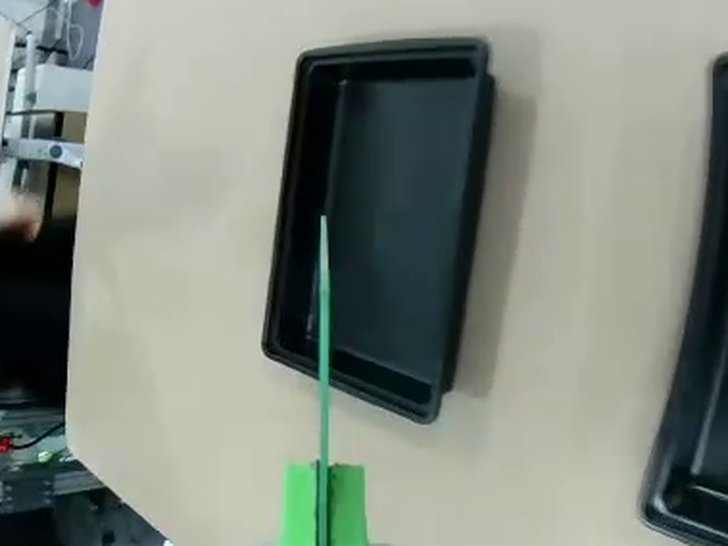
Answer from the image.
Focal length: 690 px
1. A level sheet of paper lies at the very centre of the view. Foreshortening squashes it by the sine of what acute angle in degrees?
47°
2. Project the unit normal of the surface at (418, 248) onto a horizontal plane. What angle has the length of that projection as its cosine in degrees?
90°
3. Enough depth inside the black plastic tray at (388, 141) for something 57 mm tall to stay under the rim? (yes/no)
no
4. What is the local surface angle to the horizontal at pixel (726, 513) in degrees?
76°
